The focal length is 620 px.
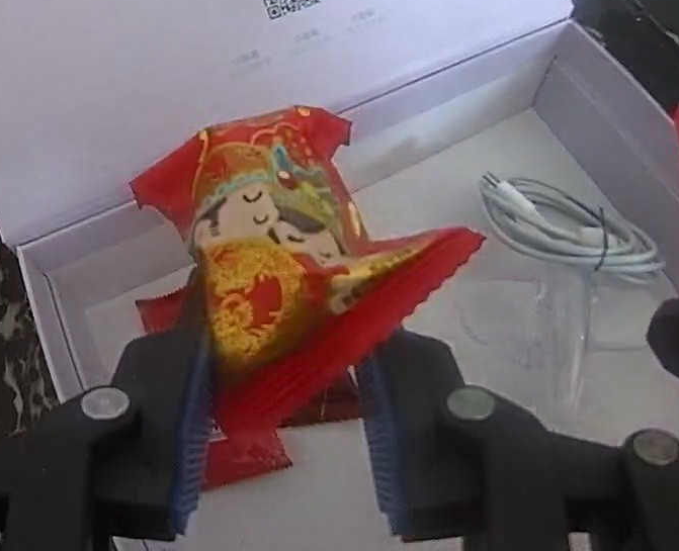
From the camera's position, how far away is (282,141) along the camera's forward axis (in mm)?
117

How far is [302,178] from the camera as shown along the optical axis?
0.11 m

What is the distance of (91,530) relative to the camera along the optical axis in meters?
0.06

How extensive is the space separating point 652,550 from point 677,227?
19.4 cm

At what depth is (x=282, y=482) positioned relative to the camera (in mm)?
205

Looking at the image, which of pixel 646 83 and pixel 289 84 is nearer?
pixel 289 84

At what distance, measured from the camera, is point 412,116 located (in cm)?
22.1

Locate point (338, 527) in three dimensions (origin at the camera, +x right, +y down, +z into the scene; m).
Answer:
(0.001, 0.087, 0.200)

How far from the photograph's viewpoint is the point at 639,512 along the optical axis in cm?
6.7

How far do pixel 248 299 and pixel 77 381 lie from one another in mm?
101

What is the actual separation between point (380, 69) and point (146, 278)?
0.373 feet

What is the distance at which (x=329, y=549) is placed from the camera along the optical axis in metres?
0.20

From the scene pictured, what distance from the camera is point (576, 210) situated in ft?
0.81

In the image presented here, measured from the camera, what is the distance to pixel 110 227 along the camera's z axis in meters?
0.19

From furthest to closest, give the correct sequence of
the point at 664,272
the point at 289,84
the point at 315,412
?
the point at 664,272, the point at 315,412, the point at 289,84

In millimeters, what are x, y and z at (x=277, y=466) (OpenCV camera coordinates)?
(-19, 65, 202)

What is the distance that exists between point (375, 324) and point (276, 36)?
0.395 feet

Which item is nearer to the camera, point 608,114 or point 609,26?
point 608,114

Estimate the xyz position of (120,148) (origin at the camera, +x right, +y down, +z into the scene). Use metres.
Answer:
(-0.066, -0.037, 0.176)

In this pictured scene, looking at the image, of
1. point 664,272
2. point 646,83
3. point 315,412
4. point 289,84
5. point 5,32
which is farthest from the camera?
point 646,83

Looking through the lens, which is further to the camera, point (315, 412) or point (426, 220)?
point (426, 220)

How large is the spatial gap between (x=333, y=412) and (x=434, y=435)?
0.429 feet

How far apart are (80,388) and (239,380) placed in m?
0.10
